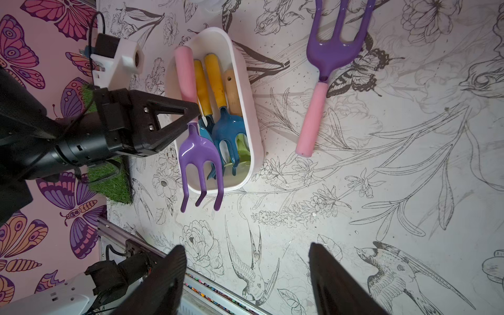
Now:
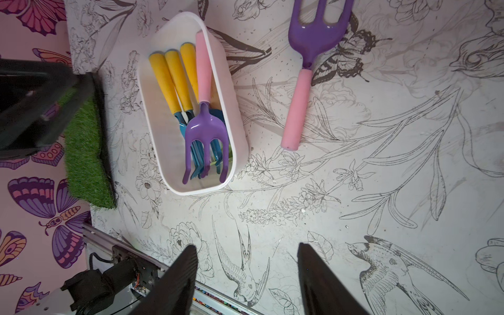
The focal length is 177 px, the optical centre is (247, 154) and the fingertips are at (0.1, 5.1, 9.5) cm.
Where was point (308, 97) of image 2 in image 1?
[323, 108]
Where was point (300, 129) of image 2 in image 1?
[314, 137]
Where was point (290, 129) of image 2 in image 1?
[305, 137]
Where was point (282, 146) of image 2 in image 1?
[296, 152]
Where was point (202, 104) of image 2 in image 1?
[222, 109]
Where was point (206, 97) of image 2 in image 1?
[227, 104]
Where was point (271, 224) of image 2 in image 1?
[282, 226]
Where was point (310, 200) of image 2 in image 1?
[321, 204]
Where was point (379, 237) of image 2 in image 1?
[387, 243]
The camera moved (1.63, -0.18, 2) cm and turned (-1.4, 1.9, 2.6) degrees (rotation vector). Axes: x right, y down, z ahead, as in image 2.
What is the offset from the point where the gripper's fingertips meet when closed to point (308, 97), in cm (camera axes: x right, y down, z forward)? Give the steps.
Match in image 1: (323, 108)
Lens distortion: small
Without the rotation = (323, 108) rotated by (1.4, -1.9, -2.6) degrees = (314, 101)
Parallax in x = 314 - 308 = 6 px, too small to triangulate
Depth ~ 23.7 cm
Right of the camera ~ 8.1 cm
Down from the camera ~ -7.1 cm
Offset = (right, down, depth) - fingertips = (8.1, -7.1, 23.7) - (0.1, 5.1, 9.5) = (8.0, -12.2, 14.2) cm
Between the fingers? no
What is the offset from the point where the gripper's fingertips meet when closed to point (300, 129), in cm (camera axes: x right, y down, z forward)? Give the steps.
Match in image 1: (314, 137)
Lens distortion: small
Without the rotation = (314, 137) rotated by (1.4, -1.9, -2.6) degrees = (307, 130)
Parallax in x = 307 - 300 = 7 px, too small to triangulate
Depth ~ 24.1 cm
Right of the camera ~ 7.2 cm
Down from the camera ~ -3.2 cm
Offset = (right, down, depth) - fingertips = (7.2, -3.2, 24.1) - (0.1, 5.1, 9.5) = (7.1, -8.3, 14.6) cm
Between the fingers? no
